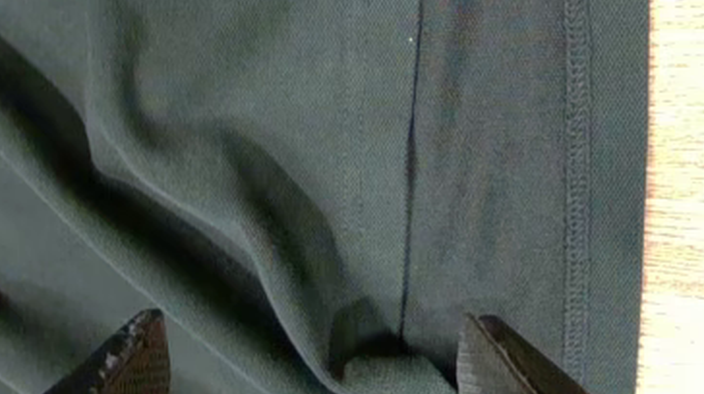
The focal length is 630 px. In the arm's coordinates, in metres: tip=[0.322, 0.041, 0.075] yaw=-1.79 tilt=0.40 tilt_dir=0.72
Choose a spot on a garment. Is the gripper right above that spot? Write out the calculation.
Garment: pixel (182, 43)
Where the gripper would land: (431, 180)
Gap right in the picture ≈ -0.080 m
Gap up in the picture ≈ 0.036 m
Picture right, in the arm's axes = (cos(yaw), sin(yaw)) = (cos(-1.79), sin(-1.79)) = (-0.217, -0.976)
Picture up, in the arm's axes = (-sin(yaw), cos(yaw)) = (0.976, -0.217)
Move = gap right · picture right + gap up · picture up = -0.080 · (-0.217, -0.976) + 0.036 · (0.976, -0.217) = (0.052, 0.070) m
Target = tip + move = (0.322, 0.041) + (0.052, 0.070) = (0.374, 0.111) m
Distance to move = √(0.052² + 0.070²) = 0.087 m
Lined up (within 0.02 m)? 0.087 ≥ 0.02, so no
